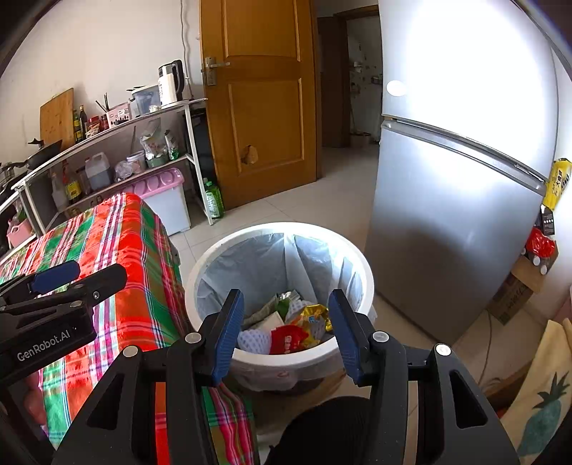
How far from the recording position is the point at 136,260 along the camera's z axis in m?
0.256

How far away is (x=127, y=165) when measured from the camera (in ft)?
3.324

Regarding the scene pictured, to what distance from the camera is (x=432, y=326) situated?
0.562m

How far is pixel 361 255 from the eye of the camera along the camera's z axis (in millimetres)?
290

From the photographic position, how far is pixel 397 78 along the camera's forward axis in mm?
387

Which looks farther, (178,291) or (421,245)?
(421,245)

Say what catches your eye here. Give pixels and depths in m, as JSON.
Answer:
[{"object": "gold wrapper", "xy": [315, 318], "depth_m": 0.312}, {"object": "silver fridge", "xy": [447, 215], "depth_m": 0.429}, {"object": "plaid cloth", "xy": [136, 250], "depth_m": 0.275}, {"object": "white bin", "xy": [215, 247], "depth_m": 0.326}, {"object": "wooden door", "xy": [261, 100], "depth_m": 1.130}, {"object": "red wrapper", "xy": [286, 340], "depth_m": 0.302}]

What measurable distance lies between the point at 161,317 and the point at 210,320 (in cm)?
17.4

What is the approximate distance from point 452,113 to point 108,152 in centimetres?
167.2

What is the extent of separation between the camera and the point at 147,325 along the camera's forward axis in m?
0.179

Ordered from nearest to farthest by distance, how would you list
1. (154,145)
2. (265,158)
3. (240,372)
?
(240,372)
(154,145)
(265,158)

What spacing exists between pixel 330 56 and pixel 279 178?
1897 millimetres

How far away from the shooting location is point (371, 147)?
2761 millimetres

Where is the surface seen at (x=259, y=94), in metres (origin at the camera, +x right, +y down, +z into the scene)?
(-0.145, -0.872, 1.105)

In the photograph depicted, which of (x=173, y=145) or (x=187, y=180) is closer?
(x=173, y=145)

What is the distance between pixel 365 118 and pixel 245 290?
3.317 meters

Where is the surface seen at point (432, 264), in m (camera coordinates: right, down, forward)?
(0.415, 0.066, 0.514)

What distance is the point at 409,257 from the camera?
584 millimetres
